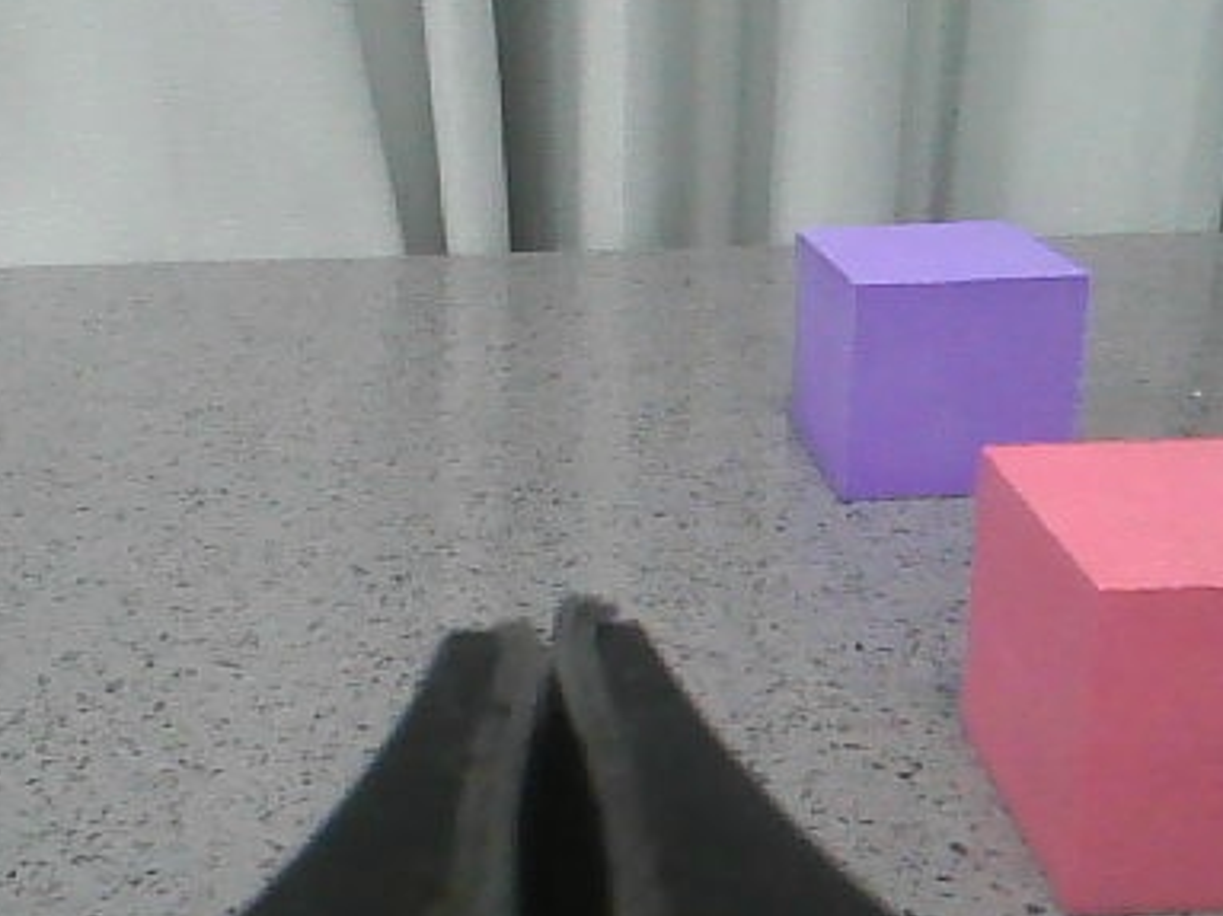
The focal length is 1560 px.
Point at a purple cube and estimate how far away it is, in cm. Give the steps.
Position in the image: (934, 355)
Endpoints: (793, 360), (1084, 360)
Apparent size = 1084 − 793 = 291 px
Real size ≈ 8.1 cm
Depth = focal length × real size ÷ apparent size = 1560 × 8.1 ÷ 291 = 43.4 cm
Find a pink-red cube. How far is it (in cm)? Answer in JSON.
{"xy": [1215, 671], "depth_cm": 24.0}
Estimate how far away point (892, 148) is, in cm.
67.1
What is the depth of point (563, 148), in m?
0.671
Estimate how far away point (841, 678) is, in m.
0.325
